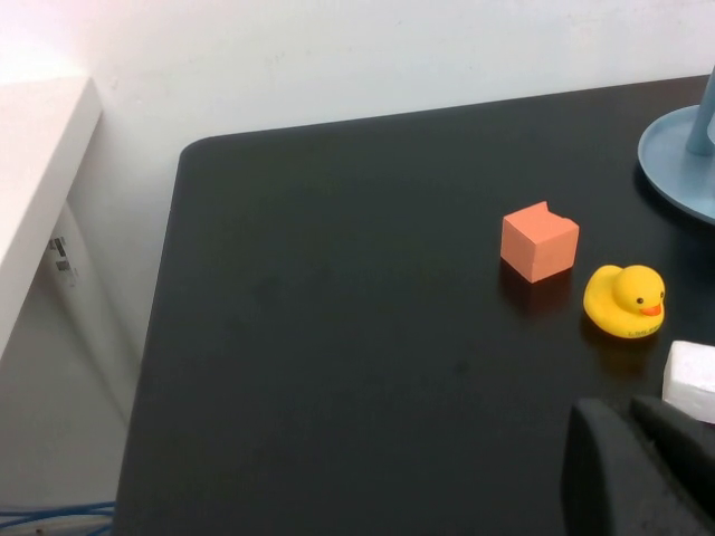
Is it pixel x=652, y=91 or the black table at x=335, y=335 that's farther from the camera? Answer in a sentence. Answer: In terms of distance to the camera, between pixel x=652, y=91 and the black table at x=335, y=335 the larger belongs to pixel x=652, y=91.
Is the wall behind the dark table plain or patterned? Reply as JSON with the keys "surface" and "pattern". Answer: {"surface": "wall", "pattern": "plain"}
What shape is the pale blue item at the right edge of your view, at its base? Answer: Its base is round and flat, like a plate or disc.
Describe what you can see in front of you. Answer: A dark table with a rounded corner stands against a white wall, with most of its surface empty. Towards its right side are an orange block, a yellow rubber duck, a white block and part of a pale blue item with a round base. A white surface is at the left edge, some blue cables are at the bottom left, and dark gripper parts show at the bottom right.
